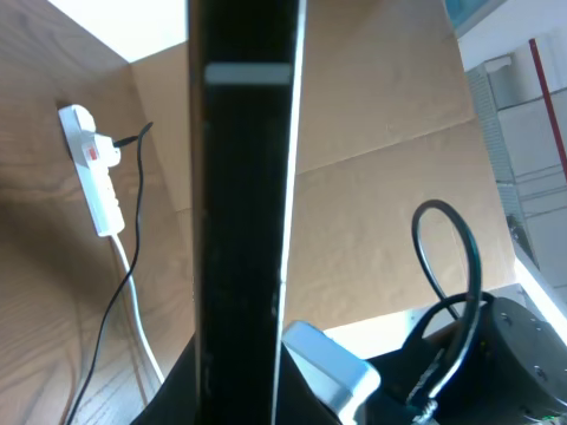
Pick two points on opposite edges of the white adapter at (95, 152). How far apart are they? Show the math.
True span ≈ 20.3 cm
Edge pixels: (80, 106), (121, 230)
Apparent span = √((121 − 80)² + (230 − 106)²) = 131 px
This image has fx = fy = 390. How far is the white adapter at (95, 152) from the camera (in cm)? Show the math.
Distance from the camera = focal length × true span ÷ apparent span = 390 × 20.3 ÷ 131 = 60.4 cm
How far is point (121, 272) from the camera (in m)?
0.631
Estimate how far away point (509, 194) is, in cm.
273.6
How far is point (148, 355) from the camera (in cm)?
63.1
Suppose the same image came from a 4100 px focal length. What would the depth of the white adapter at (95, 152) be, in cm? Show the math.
Distance from the camera = focal length × true span ÷ apparent span = 4100 × 20.3 ÷ 131 = 635.3 cm
